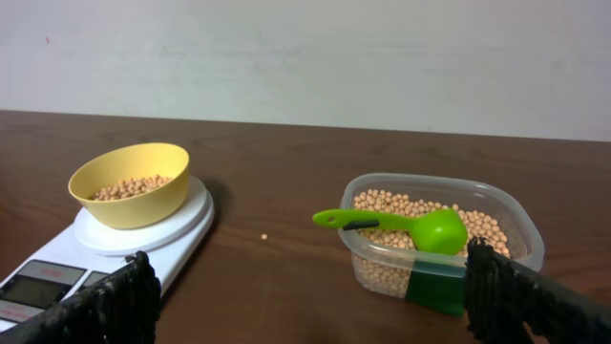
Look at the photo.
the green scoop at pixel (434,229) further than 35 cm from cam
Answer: No
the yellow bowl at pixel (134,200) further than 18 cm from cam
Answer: Yes
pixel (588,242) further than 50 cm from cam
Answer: No
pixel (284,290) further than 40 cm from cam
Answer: No
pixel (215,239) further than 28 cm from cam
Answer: Yes
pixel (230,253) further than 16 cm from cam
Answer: Yes
